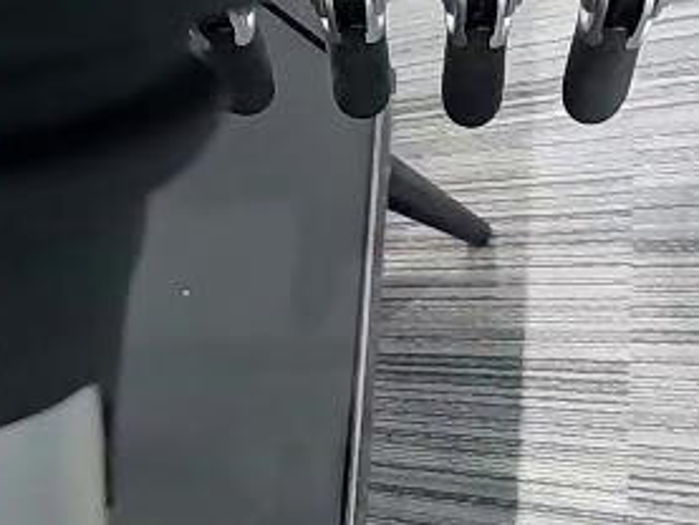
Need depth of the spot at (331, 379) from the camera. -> ~405 millimeters.
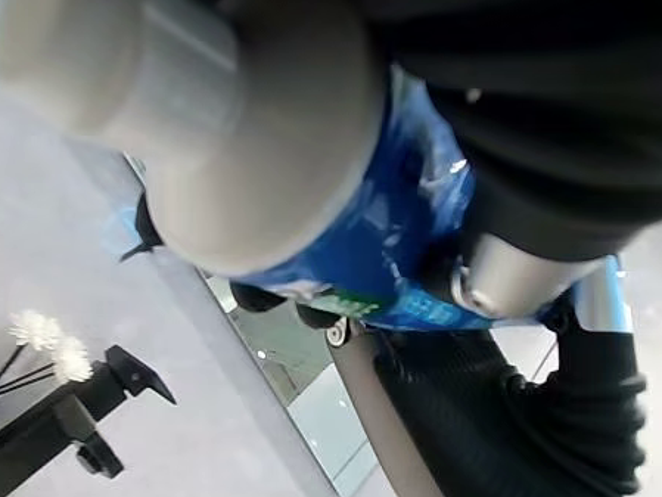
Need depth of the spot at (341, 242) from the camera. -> ~104 millimeters.
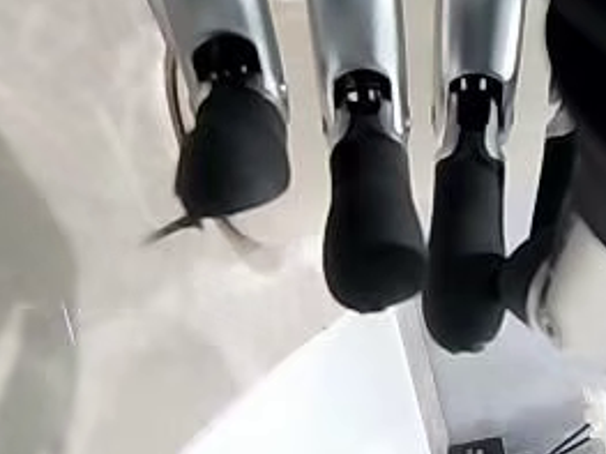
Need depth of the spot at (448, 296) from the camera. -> ~136 millimeters.
